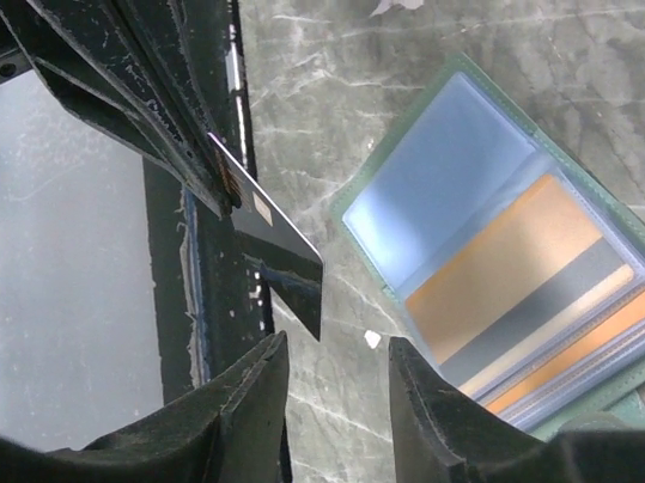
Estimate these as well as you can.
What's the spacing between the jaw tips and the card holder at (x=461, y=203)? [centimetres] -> 11.1 cm
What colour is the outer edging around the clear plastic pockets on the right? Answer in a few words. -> Pale green
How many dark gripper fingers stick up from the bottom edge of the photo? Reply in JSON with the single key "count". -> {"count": 2}
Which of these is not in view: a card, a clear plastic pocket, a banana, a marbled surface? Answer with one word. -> Banana
